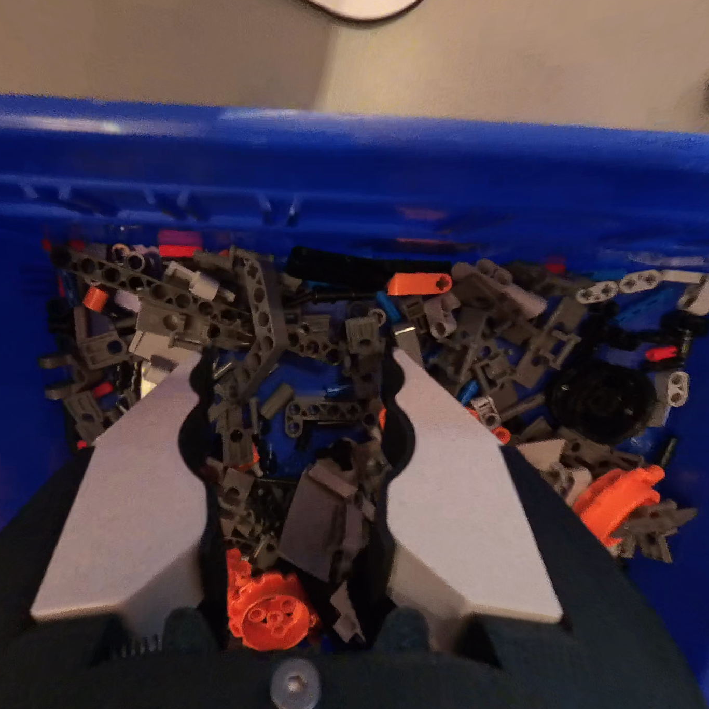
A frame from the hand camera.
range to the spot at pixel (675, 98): 7.2 in.
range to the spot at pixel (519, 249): 5.7 in.
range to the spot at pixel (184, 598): 2.5 in.
